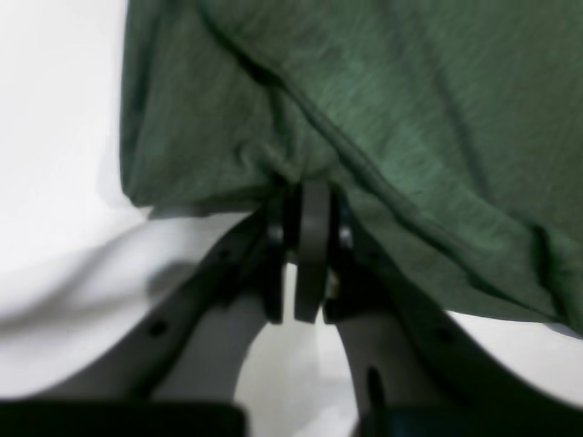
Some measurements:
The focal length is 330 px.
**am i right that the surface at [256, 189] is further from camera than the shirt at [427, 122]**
No.

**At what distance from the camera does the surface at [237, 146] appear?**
11.9 cm.

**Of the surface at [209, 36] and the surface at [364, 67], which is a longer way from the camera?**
The surface at [364, 67].

